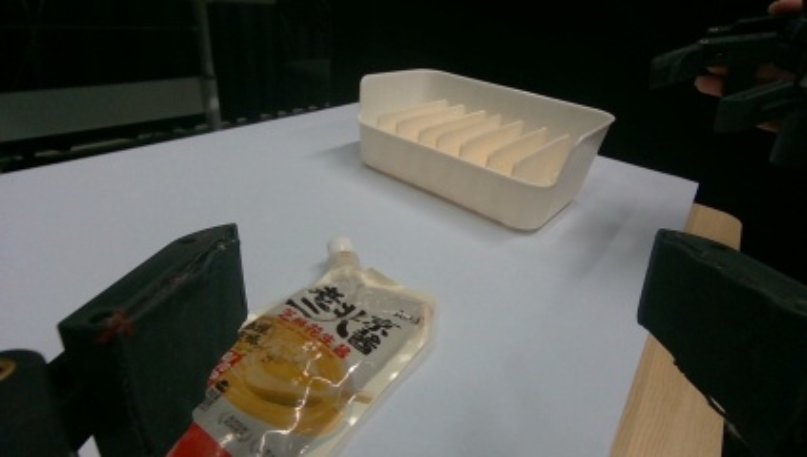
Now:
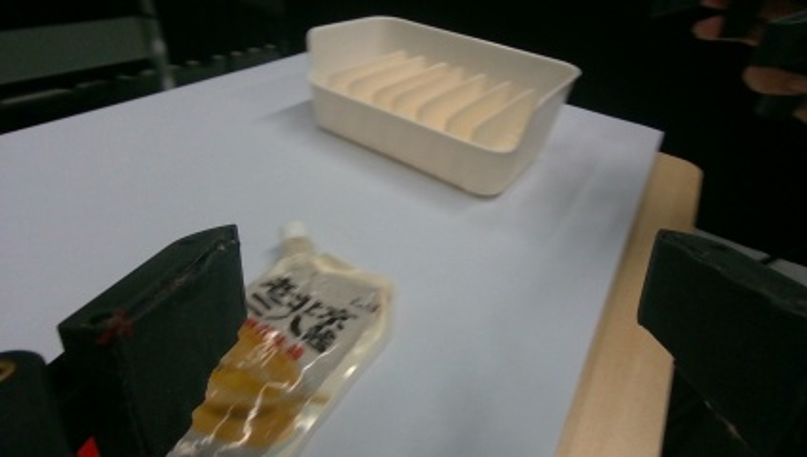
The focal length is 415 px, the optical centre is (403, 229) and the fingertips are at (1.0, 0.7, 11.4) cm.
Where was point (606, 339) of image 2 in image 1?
[651, 374]
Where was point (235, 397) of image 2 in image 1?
[283, 385]
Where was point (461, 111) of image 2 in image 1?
[501, 149]
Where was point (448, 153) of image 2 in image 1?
[488, 188]
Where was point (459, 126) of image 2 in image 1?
[500, 162]
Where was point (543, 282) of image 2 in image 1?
[583, 311]
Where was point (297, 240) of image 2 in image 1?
[344, 254]
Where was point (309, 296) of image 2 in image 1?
[354, 305]
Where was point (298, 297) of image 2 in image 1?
[343, 306]
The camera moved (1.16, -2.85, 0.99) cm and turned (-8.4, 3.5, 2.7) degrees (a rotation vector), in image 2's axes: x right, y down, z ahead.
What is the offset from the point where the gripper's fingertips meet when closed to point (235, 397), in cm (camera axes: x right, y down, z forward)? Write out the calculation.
Same point in image 1: (283, 385)
Lens distortion: small
Without the rotation = (283, 385) rotated by (8.4, -3.5, -2.7) degrees = (267, 327)
Shift in y = 327 − 397 = -70 px
Pixels from centre = 327 − 229 = 98 px
Depth = (focal length × move down − pixels from centre × move ahead) ÷ shift = (415 × (-2.85) − 98 × 0.99) ÷ (-70) = (-1182.75 − 97.02) ÷ (-70) = -1279.77 ÷ (-70) = 18.3 cm
Right of the camera = (x − centre x) × depth ÷ focal length = (235 − 403) × 18.3 ÷ 415 = -7.4 cm
Down from the camera = (y − centre y) × depth ÷ focal length = (397 − 229) × 18.3 ÷ 415 = 7.4 cm
From the fingertips = (right, down, depth) − fingertips = (-7.4, 7.4, 18.3) − (1.0, 0.7, 11.4) = (-8.4, 6.7, 6.9) cm
Would the fingertips close on that exact spot? no
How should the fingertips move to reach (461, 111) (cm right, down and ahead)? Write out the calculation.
Same point in image 1: (501, 149)
Lens distortion: small
Without the rotation = (501, 149) rotated by (8.4, -3.5, -2.7) degrees = (473, 81)
Shift in y = 81 − 111 = -30 px
Pixels from centre = 81 − 229 = -148 px
Depth = (focal length × move down − pixels from centre × move ahead) ÷ shift = (415 × (-2.85) − (-148) × 0.99) ÷ (-30) = (-1182.75 − (-146.52)) ÷ (-30) = -1036.23 ÷ (-30) = 34.5 cm
Right of the camera = (x − centre x) × depth ÷ focal length = (461 − 403) × 34.5 ÷ 415 = 4.8 cm
Down from the camera = (y − centre y) × depth ÷ focal length = (111 − 229) × 34.5 ÷ 415 = -9.8 cm
From the fingertips = (right, down, depth) − fingertips = (4.8, -9.8, 34.5) − (1.0, 0.7, 11.4) = (3.8, -10.5, 23.1) cm
Would the fingertips close on that exact spot? no
